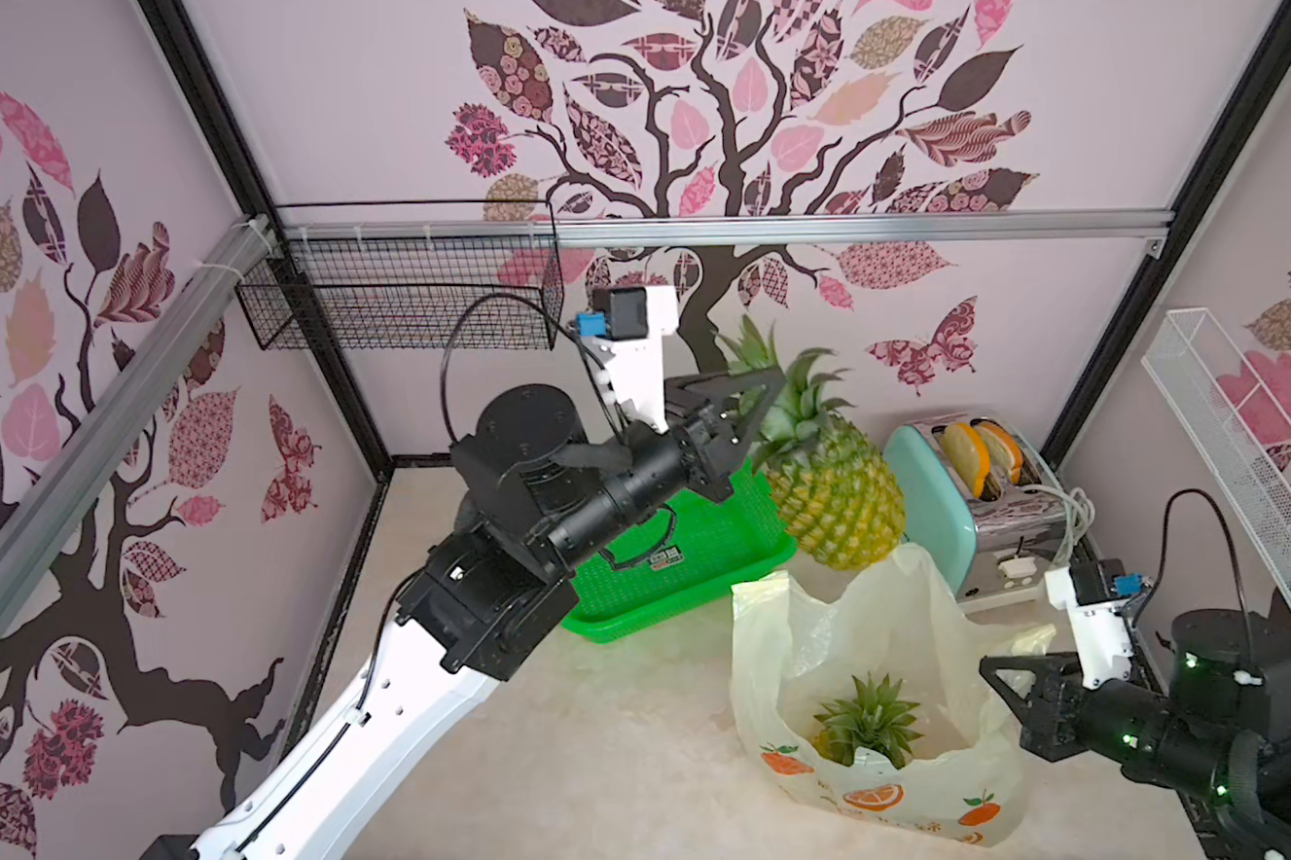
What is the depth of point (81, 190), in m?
0.662
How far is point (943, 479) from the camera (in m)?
0.951
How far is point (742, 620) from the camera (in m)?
0.638
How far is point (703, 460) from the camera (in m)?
0.447
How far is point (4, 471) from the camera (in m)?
0.586
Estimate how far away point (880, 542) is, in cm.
56.5
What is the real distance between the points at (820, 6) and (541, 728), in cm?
91.7
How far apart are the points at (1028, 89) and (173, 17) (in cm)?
94.9
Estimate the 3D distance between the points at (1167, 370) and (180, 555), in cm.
124.4
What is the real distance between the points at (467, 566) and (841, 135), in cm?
75.1
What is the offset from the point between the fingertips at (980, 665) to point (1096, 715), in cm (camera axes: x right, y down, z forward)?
3.8, 1.4, -11.0
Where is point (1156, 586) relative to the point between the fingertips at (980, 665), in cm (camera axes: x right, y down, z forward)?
7.5, -8.0, -11.7
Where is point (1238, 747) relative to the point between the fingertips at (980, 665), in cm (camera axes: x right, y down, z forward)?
6.8, 0.8, -20.1
